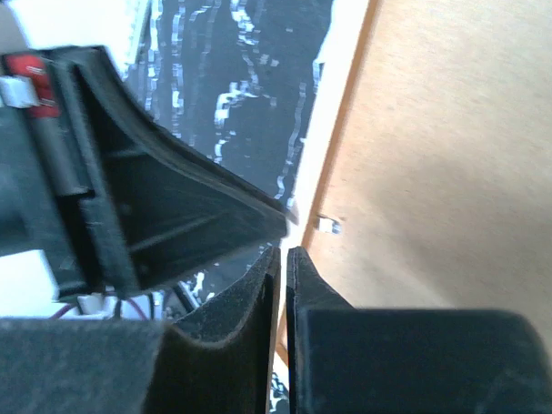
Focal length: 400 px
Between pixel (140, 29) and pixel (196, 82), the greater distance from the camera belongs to pixel (140, 29).
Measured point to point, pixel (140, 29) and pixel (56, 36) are 11.9 cm apart.
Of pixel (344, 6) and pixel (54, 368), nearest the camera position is pixel (54, 368).
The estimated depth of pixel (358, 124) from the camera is 18.3 cm.
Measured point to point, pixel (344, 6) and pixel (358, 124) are 5.2 cm apart.
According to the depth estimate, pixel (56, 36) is 45.9 cm from the camera.
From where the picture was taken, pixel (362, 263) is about 19.4 cm away.
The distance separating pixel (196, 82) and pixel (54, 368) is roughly 32.8 cm.
